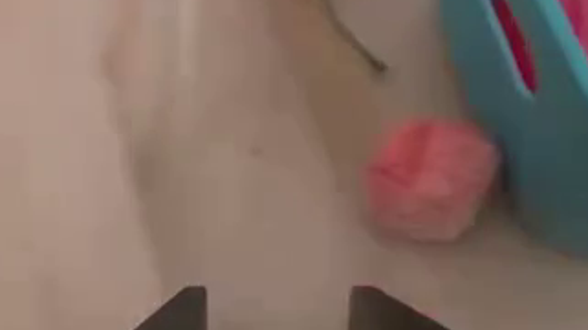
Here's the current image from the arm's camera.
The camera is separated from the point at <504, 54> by 11.1 cm.
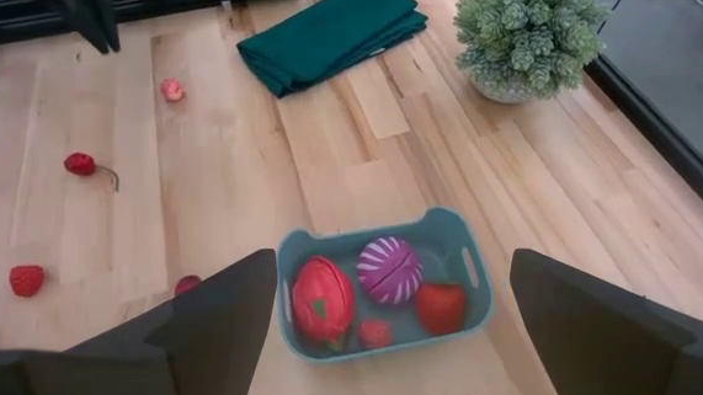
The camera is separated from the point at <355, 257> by 35.4 cm.
